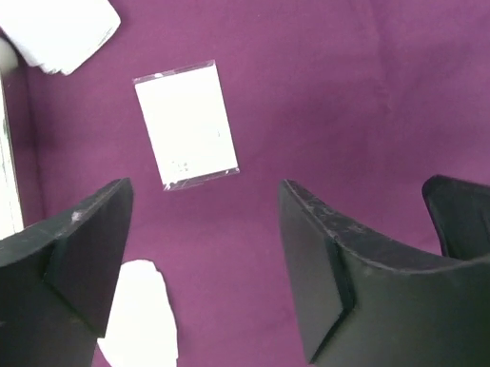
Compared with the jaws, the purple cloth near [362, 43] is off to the right.
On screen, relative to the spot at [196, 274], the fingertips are higher.
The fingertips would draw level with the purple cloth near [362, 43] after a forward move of 10.8 cm.
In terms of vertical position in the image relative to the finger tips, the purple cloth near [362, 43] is further up.
